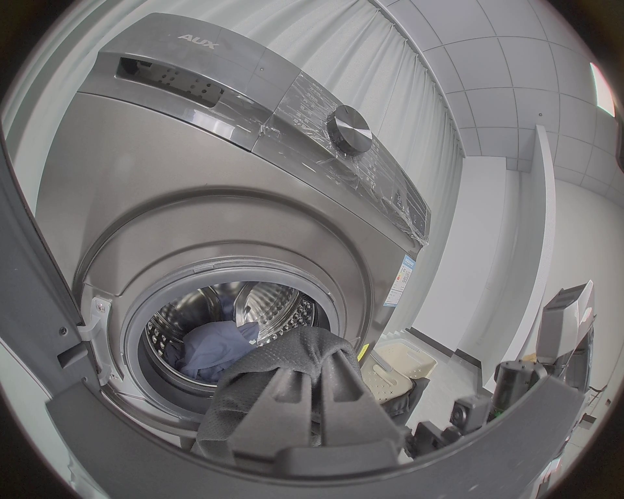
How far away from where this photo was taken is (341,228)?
202 millimetres

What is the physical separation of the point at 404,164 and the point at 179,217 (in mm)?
1361

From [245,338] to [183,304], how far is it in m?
0.20

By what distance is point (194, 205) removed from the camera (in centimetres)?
12.7

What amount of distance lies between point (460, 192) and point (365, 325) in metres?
2.74

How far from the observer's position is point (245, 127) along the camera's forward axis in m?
0.12

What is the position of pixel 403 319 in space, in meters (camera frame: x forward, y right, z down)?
(1.771, 1.088, 0.843)

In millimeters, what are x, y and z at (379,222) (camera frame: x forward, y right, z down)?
(233, 98, -38)

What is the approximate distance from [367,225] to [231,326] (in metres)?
0.42

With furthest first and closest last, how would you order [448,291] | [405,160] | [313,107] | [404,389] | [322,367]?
[448,291] > [405,160] > [404,389] > [313,107] > [322,367]

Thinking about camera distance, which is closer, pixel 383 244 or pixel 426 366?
pixel 383 244

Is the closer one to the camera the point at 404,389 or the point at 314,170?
the point at 314,170

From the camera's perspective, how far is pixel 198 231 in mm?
135

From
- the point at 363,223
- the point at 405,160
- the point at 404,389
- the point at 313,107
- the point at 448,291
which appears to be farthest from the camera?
the point at 448,291

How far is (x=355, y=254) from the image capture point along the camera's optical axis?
0.23 m

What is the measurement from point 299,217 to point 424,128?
5.701 ft

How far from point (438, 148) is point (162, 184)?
6.961 feet

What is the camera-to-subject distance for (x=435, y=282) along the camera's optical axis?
1.91 m

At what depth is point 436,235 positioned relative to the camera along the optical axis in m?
1.67

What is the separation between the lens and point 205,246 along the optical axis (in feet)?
0.47

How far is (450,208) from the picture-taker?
1.79 metres

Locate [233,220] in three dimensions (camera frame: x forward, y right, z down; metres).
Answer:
(0.149, -0.074, -0.027)

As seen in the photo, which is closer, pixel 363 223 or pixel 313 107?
pixel 313 107
